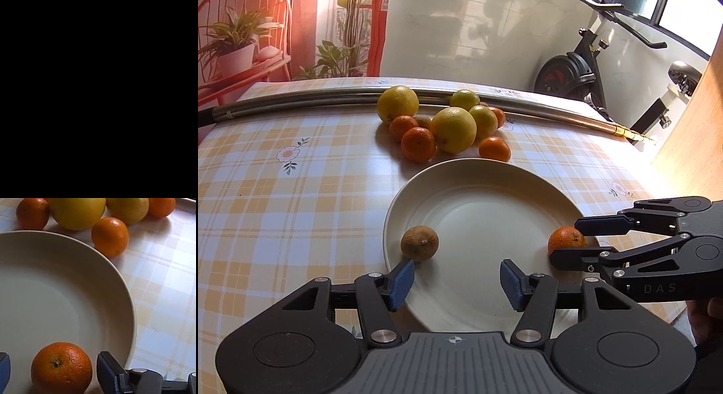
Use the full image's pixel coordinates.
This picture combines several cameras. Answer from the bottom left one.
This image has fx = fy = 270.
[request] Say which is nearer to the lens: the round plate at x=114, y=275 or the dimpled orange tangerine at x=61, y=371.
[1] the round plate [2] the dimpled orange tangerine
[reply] [2] the dimpled orange tangerine
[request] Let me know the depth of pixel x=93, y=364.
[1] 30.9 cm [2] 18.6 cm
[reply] [2] 18.6 cm
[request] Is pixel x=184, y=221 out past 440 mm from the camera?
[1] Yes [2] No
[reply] [2] No
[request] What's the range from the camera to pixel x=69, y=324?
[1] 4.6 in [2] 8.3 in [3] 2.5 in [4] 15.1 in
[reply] [2] 8.3 in
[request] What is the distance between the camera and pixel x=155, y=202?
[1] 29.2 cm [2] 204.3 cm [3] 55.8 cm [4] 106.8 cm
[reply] [1] 29.2 cm
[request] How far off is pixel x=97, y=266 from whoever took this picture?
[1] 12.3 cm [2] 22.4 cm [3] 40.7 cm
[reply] [2] 22.4 cm
